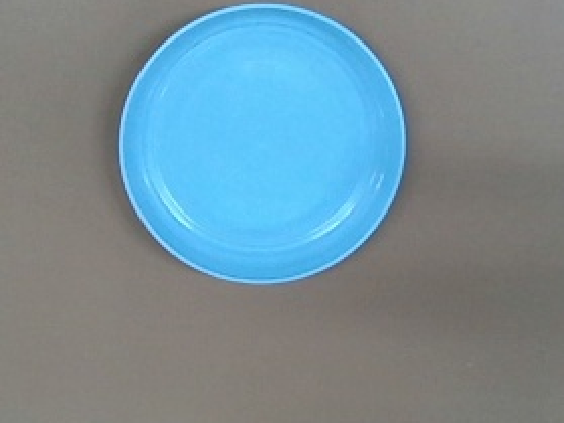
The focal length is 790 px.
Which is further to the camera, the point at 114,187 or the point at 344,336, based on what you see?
the point at 344,336

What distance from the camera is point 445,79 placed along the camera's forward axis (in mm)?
556

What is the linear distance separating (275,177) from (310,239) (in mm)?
52

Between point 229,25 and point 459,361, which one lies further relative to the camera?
point 459,361

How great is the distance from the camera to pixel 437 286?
600 mm

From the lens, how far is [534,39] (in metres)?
0.552

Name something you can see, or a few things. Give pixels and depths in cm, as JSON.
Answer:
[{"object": "blue plate", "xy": [263, 142], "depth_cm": 55.4}]

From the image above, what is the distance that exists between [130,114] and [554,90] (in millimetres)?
302

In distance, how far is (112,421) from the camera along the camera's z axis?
61.7 centimetres

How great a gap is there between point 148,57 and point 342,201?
171mm

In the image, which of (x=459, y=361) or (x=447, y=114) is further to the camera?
(x=459, y=361)

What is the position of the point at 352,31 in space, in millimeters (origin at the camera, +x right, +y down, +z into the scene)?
(49, -125, 542)

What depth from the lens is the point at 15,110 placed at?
21.34 inches

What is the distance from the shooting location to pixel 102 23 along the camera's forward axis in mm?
529

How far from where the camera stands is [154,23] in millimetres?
531

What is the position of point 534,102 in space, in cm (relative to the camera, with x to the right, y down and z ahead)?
(18.2, -7.9, 56.5)

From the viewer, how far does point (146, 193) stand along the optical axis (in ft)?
1.808

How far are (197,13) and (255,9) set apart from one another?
42mm
